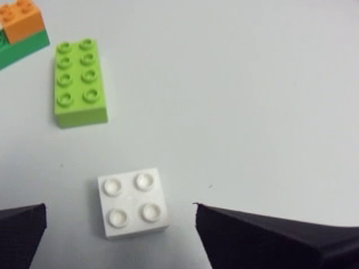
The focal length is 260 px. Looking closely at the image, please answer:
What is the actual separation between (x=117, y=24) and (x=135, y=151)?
0.125 metres

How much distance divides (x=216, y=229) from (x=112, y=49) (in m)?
0.160

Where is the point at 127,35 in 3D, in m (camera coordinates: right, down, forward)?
(-0.042, -0.084, 0.206)

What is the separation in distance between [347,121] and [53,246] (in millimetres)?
252

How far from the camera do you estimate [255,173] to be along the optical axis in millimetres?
163

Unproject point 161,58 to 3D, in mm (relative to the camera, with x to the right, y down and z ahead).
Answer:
(-13, -59, 198)

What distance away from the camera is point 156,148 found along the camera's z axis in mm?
159

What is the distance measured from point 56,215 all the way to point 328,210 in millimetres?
180

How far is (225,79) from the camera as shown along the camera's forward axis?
0.650ft

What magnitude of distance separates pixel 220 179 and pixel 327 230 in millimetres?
98

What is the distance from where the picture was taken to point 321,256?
46 mm

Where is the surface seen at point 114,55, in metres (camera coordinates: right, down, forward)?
(-0.049, -0.063, 0.193)

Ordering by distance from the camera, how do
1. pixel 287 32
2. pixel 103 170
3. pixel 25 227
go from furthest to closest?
1. pixel 287 32
2. pixel 103 170
3. pixel 25 227

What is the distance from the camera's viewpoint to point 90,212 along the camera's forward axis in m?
0.133

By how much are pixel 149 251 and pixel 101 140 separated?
0.073 meters

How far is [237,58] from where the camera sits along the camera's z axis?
0.699ft

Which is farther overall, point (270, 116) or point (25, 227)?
point (270, 116)

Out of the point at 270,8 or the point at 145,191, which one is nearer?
the point at 145,191

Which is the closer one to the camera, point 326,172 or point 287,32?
point 326,172

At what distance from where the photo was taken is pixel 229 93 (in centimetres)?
19.1

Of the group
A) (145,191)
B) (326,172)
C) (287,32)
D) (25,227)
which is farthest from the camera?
(287,32)

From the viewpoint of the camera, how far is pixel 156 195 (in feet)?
0.416

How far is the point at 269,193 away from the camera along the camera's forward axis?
0.158 metres
